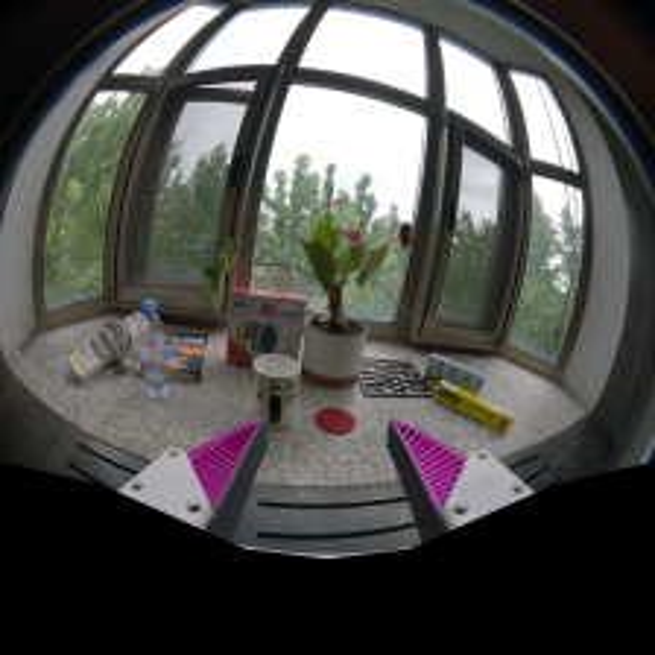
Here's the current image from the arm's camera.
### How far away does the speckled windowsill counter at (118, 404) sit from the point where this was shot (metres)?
About 0.392 metres

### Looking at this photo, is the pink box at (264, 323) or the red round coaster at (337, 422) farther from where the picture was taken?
The pink box

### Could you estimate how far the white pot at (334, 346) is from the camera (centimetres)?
About 62.8 centimetres

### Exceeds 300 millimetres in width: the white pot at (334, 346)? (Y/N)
N

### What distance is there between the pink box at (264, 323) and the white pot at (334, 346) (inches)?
About 7.8 inches

